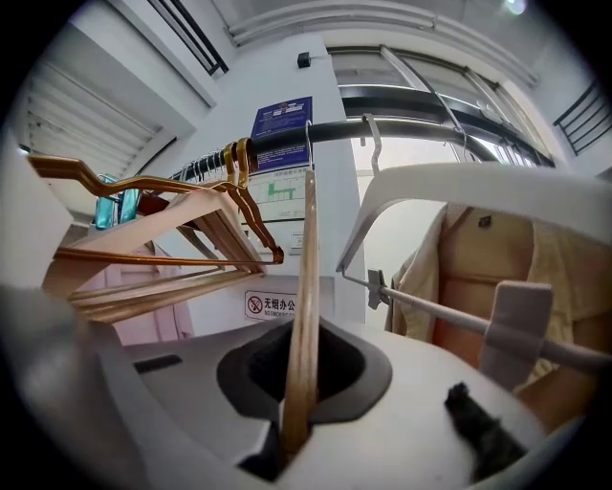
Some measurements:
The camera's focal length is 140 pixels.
Where in the image do you see a rail, and how far from the camera (in cm)?
(411, 129), 13.2 centimeters
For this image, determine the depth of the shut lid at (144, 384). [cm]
No shut lid in view, so I can't say.
